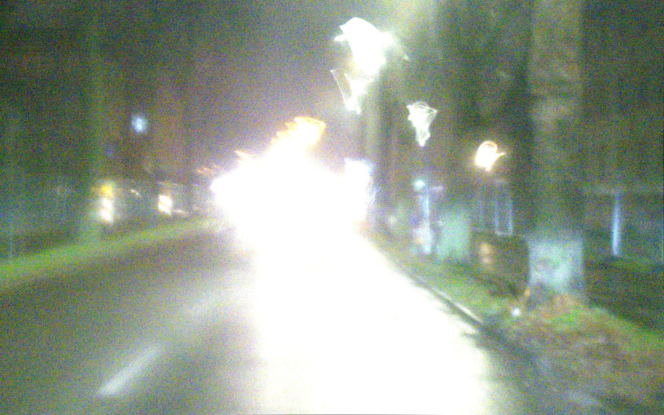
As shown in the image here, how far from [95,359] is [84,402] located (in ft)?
6.86

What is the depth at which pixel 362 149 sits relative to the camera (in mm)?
77287

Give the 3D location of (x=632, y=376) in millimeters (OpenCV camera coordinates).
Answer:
(2363, 1346, 9262)

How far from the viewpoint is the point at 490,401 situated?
8.65 metres

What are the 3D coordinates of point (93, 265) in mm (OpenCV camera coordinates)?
(-4966, 1296, 24874)

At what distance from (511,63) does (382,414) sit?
15.9m

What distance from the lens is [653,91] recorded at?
54931 millimetres

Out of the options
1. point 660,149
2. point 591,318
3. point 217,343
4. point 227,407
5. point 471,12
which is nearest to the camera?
point 227,407

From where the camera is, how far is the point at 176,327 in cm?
1316

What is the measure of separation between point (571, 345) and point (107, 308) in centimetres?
687

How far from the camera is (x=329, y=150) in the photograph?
77.1m

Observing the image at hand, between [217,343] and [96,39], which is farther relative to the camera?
[96,39]

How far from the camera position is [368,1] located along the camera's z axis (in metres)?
46.8

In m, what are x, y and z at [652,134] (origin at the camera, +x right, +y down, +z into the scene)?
(14.92, -3.18, 54.83)

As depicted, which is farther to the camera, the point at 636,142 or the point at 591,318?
the point at 636,142

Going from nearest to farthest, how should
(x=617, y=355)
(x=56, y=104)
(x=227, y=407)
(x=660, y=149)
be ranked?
(x=227, y=407) → (x=617, y=355) → (x=660, y=149) → (x=56, y=104)

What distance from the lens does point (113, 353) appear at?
429 inches

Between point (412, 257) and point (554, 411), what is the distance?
19761mm

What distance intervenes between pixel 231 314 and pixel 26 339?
3.44 m

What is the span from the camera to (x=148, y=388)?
8.95 metres

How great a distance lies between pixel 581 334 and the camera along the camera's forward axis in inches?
450

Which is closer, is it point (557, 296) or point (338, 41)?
point (557, 296)

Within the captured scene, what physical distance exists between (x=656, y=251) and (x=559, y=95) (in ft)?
34.9
